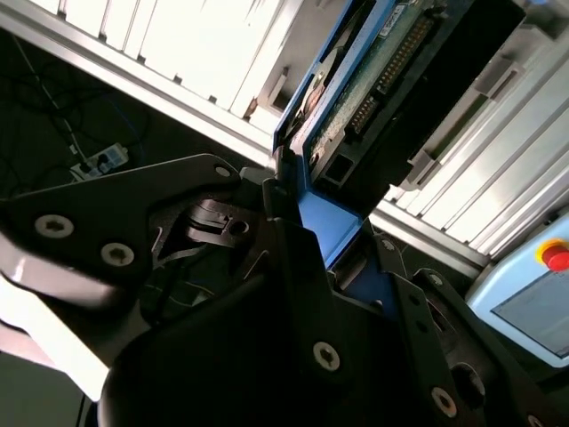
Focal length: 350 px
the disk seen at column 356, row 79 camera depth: 136 mm
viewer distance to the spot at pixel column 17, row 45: 1115 mm
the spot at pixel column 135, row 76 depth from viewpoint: 360 mm
